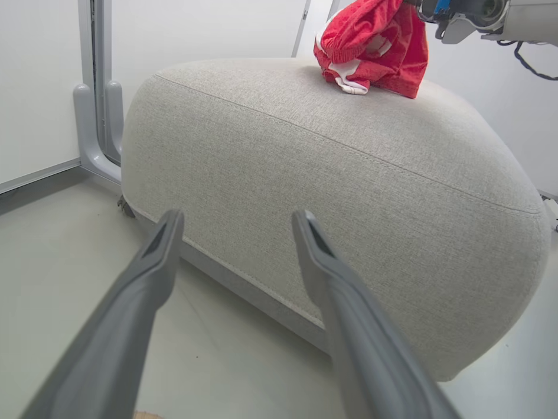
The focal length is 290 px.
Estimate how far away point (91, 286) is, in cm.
47.5
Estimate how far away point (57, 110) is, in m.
0.56
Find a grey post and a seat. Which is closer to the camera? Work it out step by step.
Grey post: pixel (97, 100), depth ~ 63.3 cm
Seat: pixel (330, 171), depth ~ 29.4 cm
Depths: 29.4 < 63.3
Answer: seat
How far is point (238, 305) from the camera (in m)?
0.50
